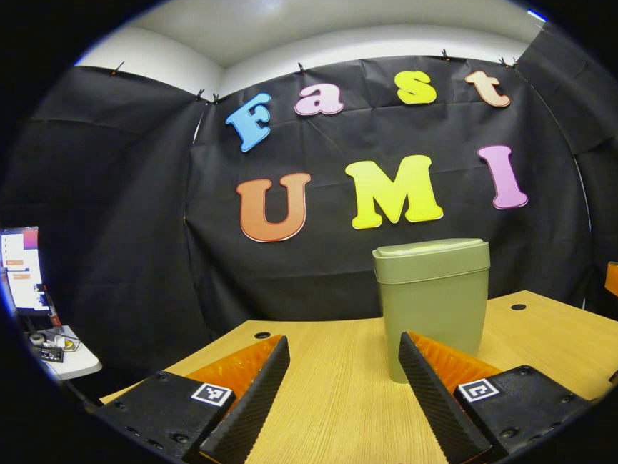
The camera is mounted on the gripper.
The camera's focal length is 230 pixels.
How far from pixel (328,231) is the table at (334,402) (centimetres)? 62.7 cm
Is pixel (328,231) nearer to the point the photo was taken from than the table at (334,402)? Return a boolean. False
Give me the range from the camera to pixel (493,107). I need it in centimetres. 62.4 cm
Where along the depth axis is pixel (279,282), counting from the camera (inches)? 32.5 in
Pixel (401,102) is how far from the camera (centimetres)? 78.8 cm
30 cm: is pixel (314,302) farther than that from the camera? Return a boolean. True
